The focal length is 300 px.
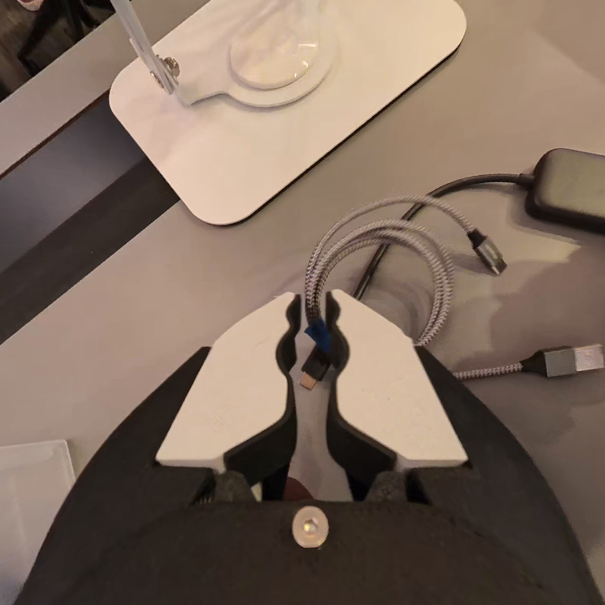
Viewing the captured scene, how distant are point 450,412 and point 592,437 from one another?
0.134 metres

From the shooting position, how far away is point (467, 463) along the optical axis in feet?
0.193

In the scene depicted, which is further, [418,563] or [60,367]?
[60,367]

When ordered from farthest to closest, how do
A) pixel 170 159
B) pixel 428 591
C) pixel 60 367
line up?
pixel 170 159 > pixel 60 367 > pixel 428 591

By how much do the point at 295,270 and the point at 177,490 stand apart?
0.471 feet

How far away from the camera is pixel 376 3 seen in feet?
0.728

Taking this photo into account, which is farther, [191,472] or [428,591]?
[191,472]

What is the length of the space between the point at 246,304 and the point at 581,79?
0.249 m

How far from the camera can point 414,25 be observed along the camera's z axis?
212 mm

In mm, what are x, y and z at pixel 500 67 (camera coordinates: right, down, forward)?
(128, -150, 198)

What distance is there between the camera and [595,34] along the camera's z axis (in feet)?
0.631

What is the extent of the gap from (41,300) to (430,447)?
0.840ft

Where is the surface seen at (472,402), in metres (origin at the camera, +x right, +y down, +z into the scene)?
(0.043, 0.026, 0.072)

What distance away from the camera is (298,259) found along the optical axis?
0.189 metres

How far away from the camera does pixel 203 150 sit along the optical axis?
0.216 metres

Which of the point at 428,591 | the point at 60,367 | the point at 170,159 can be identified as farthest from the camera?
the point at 170,159

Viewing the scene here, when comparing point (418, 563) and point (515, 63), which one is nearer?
point (418, 563)

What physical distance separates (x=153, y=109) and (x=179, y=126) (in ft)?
0.091

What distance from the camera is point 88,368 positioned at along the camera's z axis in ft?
0.632

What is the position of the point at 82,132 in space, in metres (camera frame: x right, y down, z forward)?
(-0.167, -0.128, 0.242)

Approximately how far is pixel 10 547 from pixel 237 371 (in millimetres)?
148

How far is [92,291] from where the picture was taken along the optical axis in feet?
0.678

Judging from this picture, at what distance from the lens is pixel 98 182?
228 mm
